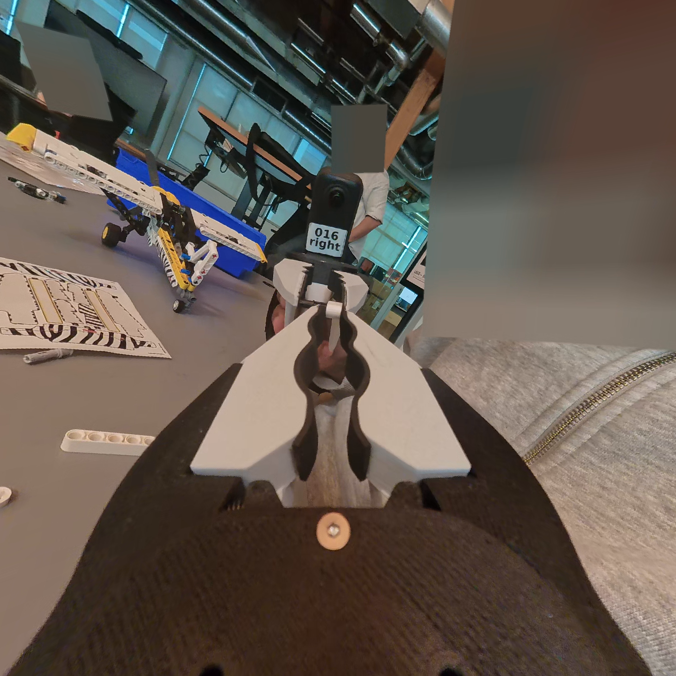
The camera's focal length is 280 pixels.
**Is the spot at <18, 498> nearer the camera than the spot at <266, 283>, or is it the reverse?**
the spot at <18, 498>

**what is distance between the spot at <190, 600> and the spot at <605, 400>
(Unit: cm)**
approx. 19.3 cm

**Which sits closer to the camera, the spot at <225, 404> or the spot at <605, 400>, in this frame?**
the spot at <225, 404>

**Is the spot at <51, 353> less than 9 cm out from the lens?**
no

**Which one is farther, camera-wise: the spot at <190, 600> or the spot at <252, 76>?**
the spot at <252, 76>

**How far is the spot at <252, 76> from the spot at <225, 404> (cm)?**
approx. 688.8 cm

